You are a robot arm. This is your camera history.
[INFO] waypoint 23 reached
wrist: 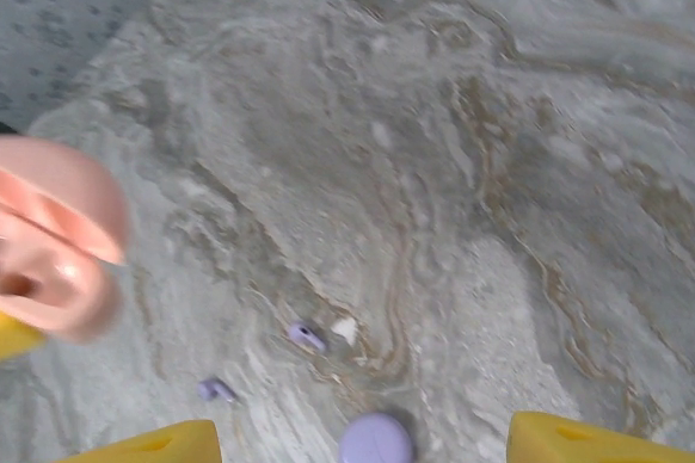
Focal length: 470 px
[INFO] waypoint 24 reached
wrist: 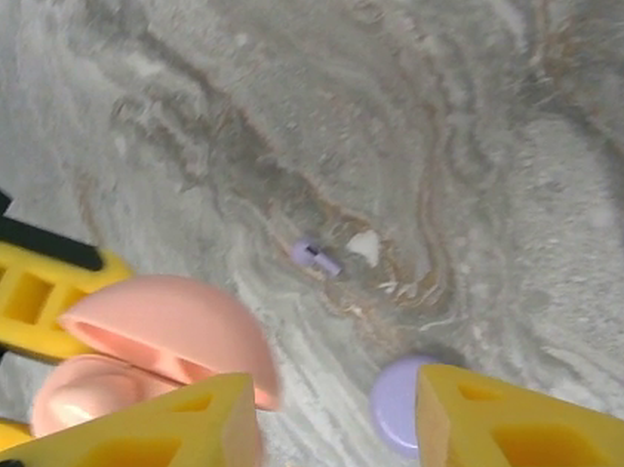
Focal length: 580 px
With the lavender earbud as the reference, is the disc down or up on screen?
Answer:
down
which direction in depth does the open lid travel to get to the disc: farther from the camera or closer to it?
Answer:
farther
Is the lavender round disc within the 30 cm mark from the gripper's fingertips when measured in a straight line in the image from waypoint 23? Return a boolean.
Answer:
True
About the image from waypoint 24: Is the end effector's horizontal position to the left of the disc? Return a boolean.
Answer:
True
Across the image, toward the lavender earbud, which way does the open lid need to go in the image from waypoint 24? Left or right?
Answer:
right
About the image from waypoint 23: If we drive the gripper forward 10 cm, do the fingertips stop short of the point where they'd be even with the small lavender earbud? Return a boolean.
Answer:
True
